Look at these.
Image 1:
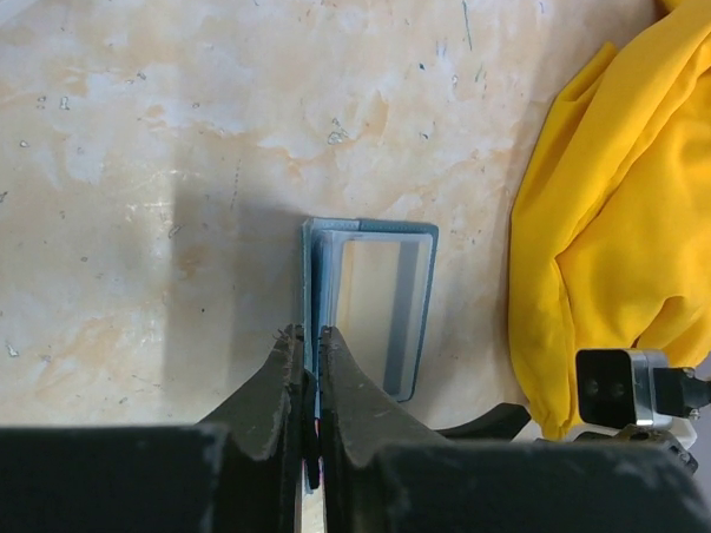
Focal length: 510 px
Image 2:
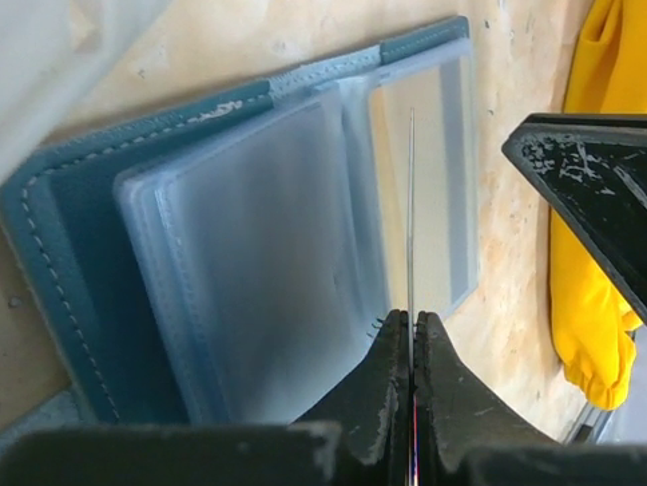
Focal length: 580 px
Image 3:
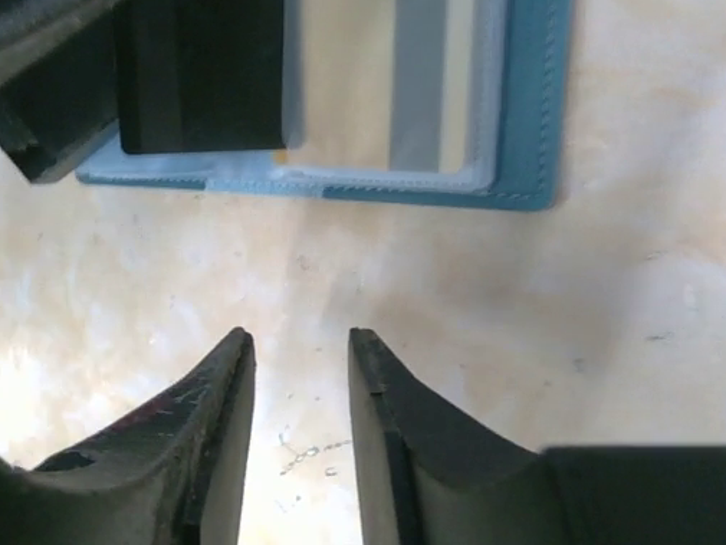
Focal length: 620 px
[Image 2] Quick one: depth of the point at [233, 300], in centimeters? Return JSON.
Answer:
{"estimate_cm": 11.6}
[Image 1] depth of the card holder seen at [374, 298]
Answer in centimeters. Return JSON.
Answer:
{"estimate_cm": 26.3}
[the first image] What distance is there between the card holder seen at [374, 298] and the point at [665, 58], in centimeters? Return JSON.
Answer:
{"estimate_cm": 20.4}
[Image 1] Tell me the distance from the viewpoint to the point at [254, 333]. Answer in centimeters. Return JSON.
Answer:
{"estimate_cm": 23.1}
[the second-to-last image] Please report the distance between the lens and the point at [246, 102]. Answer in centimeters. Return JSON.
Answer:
{"estimate_cm": 12.5}
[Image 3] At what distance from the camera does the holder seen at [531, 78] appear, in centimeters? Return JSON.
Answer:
{"estimate_cm": 14.2}
